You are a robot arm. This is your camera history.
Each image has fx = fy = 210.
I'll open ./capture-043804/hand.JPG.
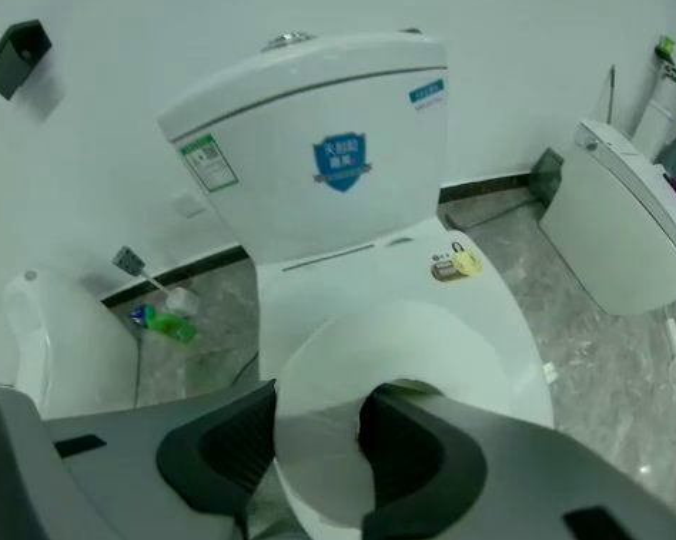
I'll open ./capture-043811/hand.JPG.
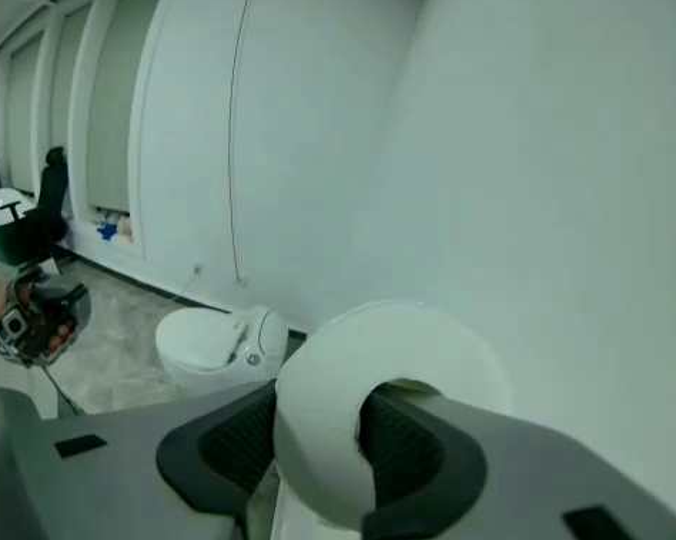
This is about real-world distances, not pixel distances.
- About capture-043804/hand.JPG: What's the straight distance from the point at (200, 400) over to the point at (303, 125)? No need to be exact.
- 25 cm
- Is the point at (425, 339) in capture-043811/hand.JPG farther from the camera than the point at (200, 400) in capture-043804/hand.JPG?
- yes
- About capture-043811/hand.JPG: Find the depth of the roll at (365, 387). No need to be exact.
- 8 cm
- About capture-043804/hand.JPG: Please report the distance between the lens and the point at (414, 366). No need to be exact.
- 9 cm
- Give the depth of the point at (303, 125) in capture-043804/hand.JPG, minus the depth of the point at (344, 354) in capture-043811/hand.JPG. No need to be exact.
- 12 cm
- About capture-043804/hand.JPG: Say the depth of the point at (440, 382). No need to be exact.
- 8 cm
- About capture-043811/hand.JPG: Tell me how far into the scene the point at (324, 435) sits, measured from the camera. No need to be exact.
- 8 cm
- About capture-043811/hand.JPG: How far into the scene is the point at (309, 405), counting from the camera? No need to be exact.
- 8 cm
